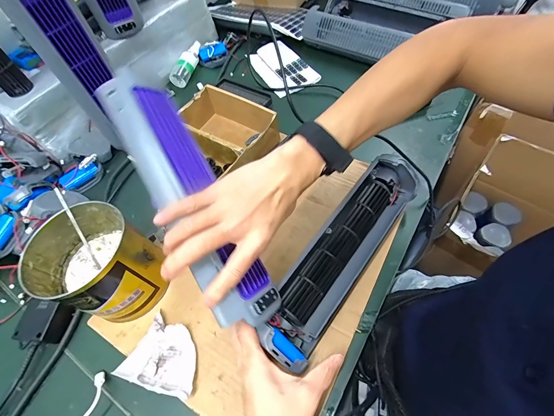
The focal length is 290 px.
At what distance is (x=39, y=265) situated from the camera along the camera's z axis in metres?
0.347

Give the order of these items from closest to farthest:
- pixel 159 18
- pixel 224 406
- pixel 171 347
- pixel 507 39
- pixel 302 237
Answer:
pixel 507 39
pixel 224 406
pixel 171 347
pixel 302 237
pixel 159 18

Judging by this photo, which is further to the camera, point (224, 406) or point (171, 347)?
point (171, 347)

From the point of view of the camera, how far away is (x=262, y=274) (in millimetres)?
302

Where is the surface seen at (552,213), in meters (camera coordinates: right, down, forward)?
(0.816, 0.017, 0.849)

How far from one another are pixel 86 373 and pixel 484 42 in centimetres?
58.3

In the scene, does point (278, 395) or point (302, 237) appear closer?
point (278, 395)

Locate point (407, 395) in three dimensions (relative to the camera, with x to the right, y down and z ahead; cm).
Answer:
(16.7, 24.0, 36.8)

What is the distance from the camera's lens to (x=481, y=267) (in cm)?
64.2

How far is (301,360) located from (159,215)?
0.704 ft

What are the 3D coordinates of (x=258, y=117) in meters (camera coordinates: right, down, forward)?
(-0.035, -0.167, 0.529)

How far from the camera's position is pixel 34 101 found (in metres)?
0.506

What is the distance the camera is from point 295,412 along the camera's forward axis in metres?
0.257

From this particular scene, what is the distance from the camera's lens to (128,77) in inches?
11.85

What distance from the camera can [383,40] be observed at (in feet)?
2.002

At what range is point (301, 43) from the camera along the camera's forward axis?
2.333 ft

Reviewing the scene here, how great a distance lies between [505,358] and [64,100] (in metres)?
0.726

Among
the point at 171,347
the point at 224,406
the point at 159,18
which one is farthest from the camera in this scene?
the point at 159,18

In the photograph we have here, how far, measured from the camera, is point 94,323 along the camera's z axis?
0.400 metres

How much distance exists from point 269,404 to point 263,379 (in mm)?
21

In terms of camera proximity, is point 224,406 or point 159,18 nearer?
point 224,406

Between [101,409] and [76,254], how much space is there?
196 millimetres

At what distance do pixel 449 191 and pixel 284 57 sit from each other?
2.586 ft
